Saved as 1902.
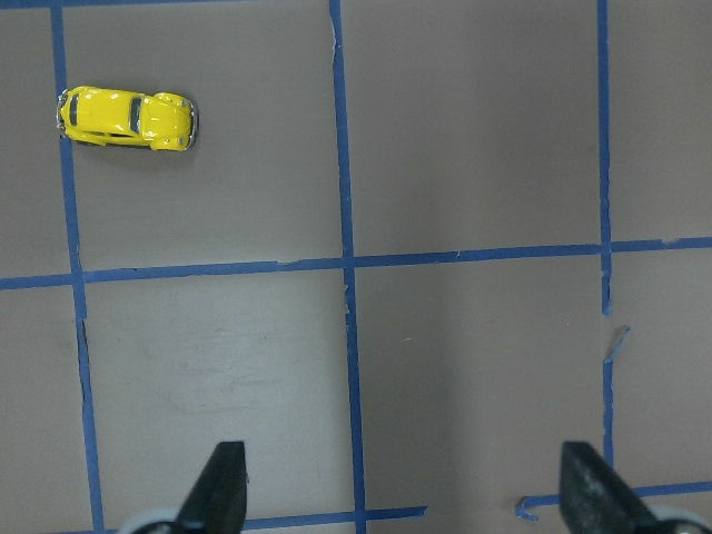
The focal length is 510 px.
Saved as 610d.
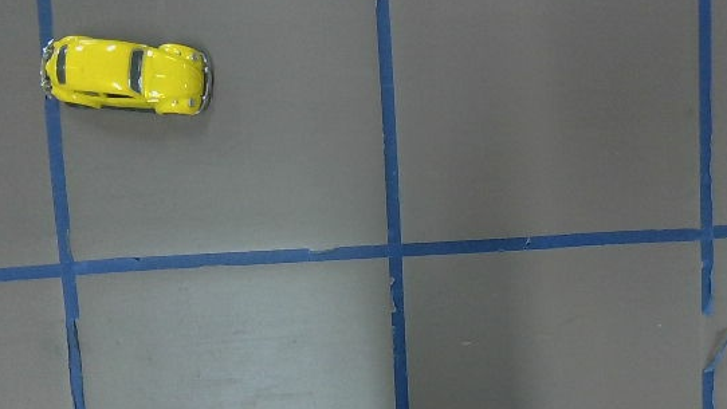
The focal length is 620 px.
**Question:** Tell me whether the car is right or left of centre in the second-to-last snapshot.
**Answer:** left

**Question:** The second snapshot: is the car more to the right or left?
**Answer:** left

